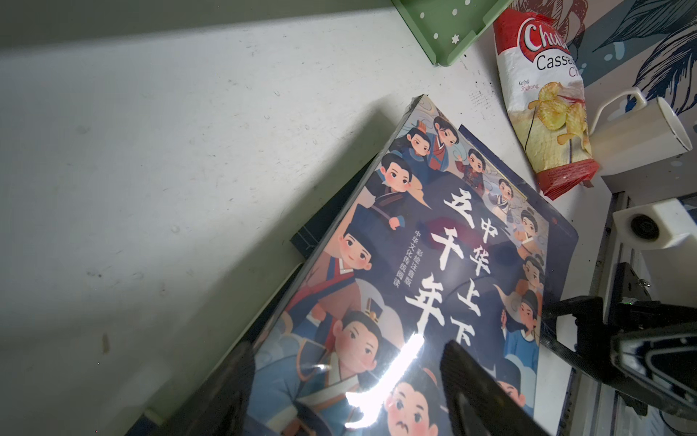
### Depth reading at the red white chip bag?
about 36.0 centimetres

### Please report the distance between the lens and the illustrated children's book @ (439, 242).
about 16.9 centimetres

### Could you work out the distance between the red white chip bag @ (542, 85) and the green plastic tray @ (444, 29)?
about 18.4 centimetres

